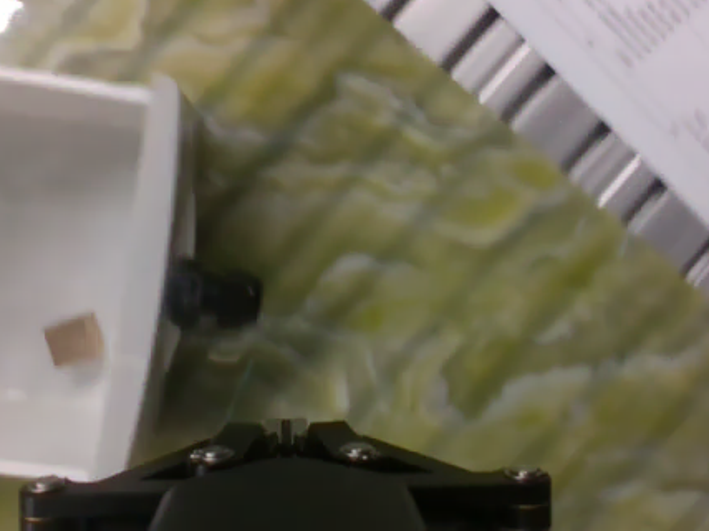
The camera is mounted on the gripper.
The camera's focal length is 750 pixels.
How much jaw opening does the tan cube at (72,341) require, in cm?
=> 2.6 cm
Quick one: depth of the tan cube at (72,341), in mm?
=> 371 mm
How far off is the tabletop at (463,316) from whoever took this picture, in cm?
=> 37.3 cm
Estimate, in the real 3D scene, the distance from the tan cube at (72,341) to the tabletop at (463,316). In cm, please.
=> 19.5 cm
